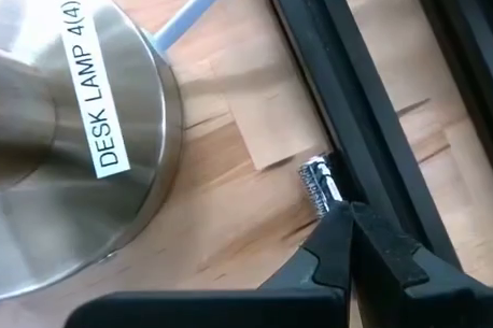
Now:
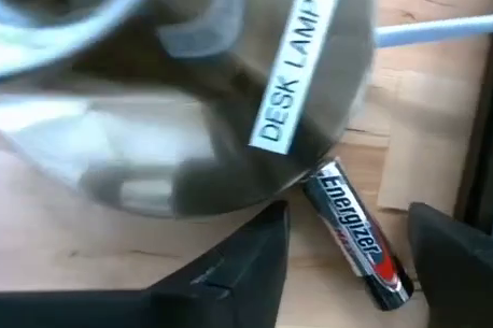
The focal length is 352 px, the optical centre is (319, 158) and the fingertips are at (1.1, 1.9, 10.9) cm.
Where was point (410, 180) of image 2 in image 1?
[272, 132]
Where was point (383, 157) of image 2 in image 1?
[237, 129]
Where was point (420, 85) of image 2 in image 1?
[229, 58]
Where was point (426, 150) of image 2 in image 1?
[270, 101]
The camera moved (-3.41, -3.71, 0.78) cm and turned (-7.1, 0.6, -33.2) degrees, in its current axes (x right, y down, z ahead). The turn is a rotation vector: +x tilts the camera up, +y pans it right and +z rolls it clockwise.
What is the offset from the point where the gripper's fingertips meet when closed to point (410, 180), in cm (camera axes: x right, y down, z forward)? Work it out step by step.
Match in image 1: (272, 132)
Lens distortion: small
With the camera's turn undone = (272, 132) rotated by (7.1, -0.6, 33.2) degrees = (302, 67)
Shift in y = 67 - 180 = -113 px
Pixels from centre = 67 - 158 = -91 px
Depth = (focal length * move down - pixels from centre * move ahead) / shift = (352 * (-3.71) - (-91) * 0.78) / (-113) = (-1305.92 - (-70.98)) / (-113) = -1234.94 / (-113) = 10.9 cm
Right of the camera = (x - centre x) * depth / focal length = (410 - 319) * 10.9 / 352 = 2.8 cm
Down from the camera = (y - centre y) * depth / focal length = (180 - 158) * 10.9 / 352 = 0.7 cm
Offset = (right, down, depth) - fingertips = (2.8, 0.7, 10.9) - (1.1, 1.9, 10.9) = (1.7, -1.2, 0.0) cm
Between the fingers? maybe
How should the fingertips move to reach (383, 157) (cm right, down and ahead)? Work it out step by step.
Match in image 1: (237, 129)
Lens distortion: small
With the camera's turn undone = (237, 129) rotated by (7.1, -0.6, 33.2) degrees = (274, 44)
Shift in y = 44 - 157 = -113 px
Pixels from centre = 44 - 158 = -114 px
Depth = (focal length * move down - pixels from centre * move ahead) / shift = (352 * (-3.71) - (-114) * 0.78) / (-113) = (-1305.92 - (-88.92)) / (-113) = -1217 / (-113) = 10.8 cm
Right of the camera = (x - centre x) * depth / focal length = (383 - 319) * 10.8 / 352 = 2.0 cm
Down from the camera = (y - centre y) * depth / focal length = (157 - 158) * 10.8 / 352 = 0.0 cm
Offset = (right, down, depth) - fingertips = (2.0, 0.0, 10.8) - (1.1, 1.9, 10.9) = (0.9, -1.9, -0.1) cm
Between the fingers? maybe
